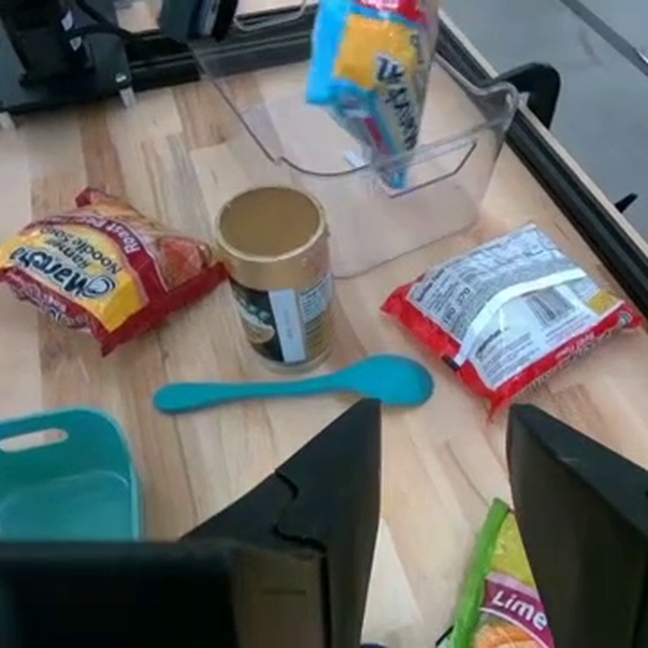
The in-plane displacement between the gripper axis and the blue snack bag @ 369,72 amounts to 2.2 cm left and 7.2 cm up.
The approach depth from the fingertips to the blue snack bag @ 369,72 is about 22.3 cm.
